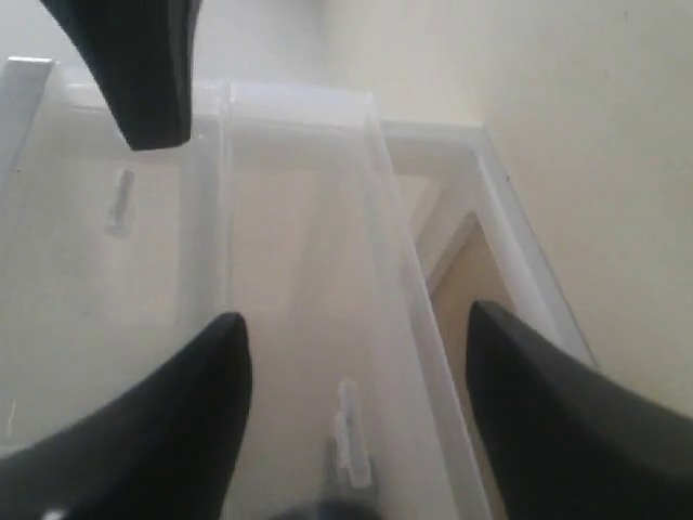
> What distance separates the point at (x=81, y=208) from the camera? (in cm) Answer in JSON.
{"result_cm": 20.3}
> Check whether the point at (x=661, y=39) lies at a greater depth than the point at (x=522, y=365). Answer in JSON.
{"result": true}
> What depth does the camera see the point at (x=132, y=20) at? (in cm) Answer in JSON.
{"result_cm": 18.1}
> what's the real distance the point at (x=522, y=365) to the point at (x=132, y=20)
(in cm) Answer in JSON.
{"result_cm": 16.6}
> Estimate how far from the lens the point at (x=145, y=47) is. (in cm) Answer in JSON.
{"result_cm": 18.7}
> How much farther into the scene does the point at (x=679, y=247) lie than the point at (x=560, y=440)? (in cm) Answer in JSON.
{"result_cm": 11.4}
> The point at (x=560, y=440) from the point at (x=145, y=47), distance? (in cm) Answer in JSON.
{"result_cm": 17.9}
